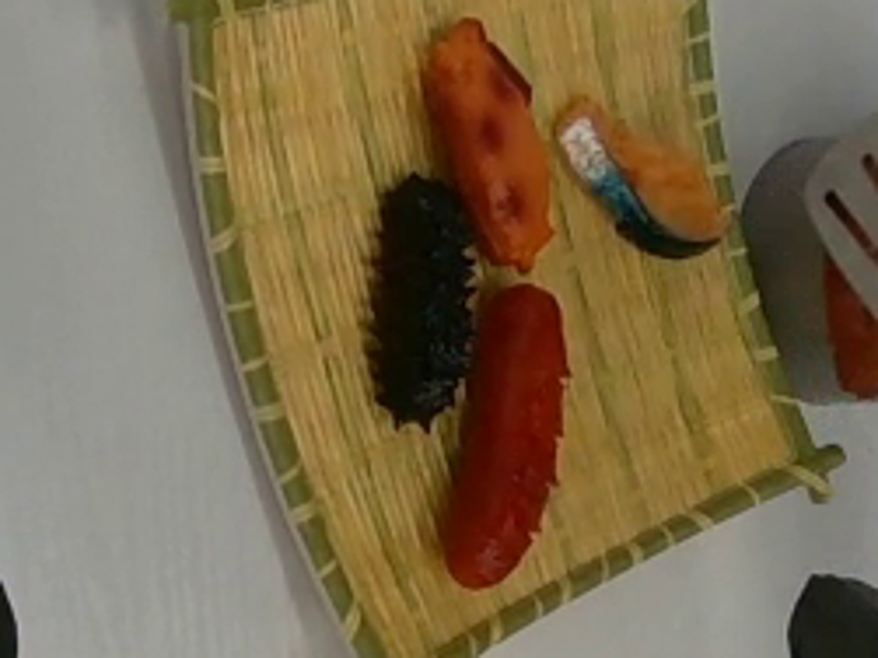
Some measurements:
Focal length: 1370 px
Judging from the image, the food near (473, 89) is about 7.1 cm long.
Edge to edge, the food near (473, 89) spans 3.0 cm.
